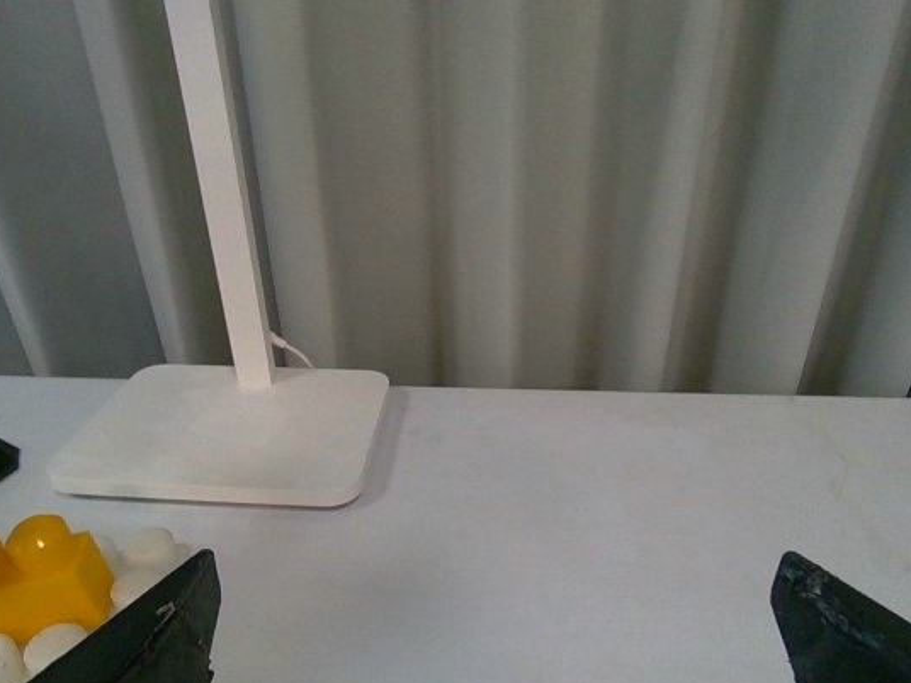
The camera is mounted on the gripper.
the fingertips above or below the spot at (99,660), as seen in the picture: above
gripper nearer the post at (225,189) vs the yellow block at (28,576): the yellow block
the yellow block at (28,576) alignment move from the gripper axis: left 7.1 inches and down 5.3 inches
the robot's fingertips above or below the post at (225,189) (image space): below
